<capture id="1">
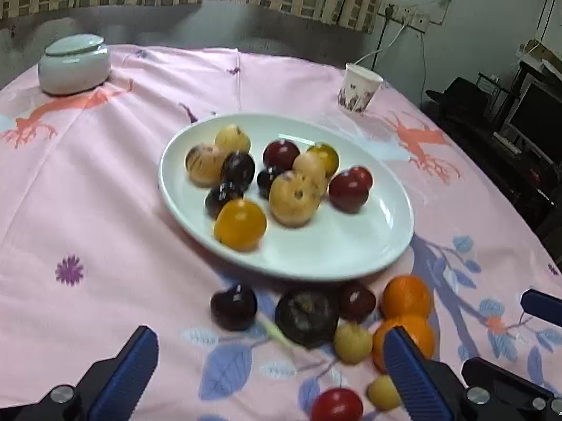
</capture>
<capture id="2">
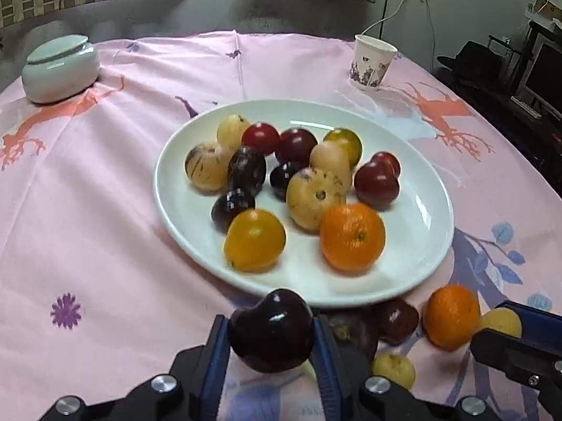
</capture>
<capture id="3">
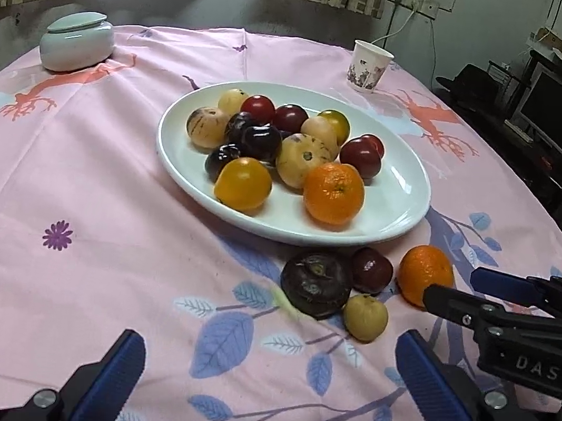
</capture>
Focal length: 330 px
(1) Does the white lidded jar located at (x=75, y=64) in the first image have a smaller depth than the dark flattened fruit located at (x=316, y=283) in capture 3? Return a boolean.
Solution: false
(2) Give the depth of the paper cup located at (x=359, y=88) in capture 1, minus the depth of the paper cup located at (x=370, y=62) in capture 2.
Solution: 66 mm
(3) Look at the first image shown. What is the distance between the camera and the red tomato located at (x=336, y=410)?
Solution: 167 mm
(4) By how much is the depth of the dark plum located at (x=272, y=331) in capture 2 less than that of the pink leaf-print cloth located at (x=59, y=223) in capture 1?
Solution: 139 mm
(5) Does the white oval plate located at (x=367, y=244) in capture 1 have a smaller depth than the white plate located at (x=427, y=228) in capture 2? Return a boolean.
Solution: false
